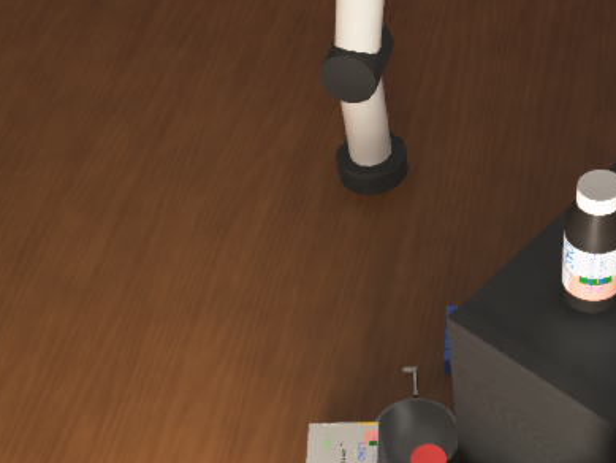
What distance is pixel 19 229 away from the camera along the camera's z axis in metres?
1.35

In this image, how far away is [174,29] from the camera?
5.230ft

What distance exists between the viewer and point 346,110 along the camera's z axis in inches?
47.98

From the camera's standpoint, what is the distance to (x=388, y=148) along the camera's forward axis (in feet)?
4.16

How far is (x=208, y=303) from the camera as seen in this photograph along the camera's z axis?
1207 millimetres

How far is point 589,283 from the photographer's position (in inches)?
29.42
